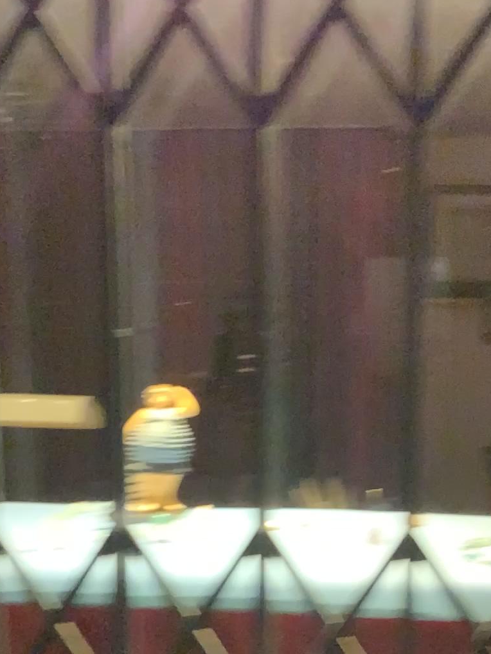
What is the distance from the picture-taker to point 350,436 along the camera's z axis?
14.6ft

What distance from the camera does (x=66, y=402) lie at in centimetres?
447

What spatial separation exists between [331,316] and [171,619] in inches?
127

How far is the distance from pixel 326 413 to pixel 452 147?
4.38 feet

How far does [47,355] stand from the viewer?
14.6 feet

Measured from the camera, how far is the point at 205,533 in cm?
126

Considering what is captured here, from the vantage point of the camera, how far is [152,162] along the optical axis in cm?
441

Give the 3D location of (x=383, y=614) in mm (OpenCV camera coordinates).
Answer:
(151, 315, 1100)

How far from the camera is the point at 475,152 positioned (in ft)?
15.1

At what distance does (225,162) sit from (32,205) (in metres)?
0.81

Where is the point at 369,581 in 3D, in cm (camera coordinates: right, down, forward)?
(14, 28, 111)

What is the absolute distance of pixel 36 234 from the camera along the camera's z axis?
173 inches

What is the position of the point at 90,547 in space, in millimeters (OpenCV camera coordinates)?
(-182, 259, 1212)

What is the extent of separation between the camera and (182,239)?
4.39 m

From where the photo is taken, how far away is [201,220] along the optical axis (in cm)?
437
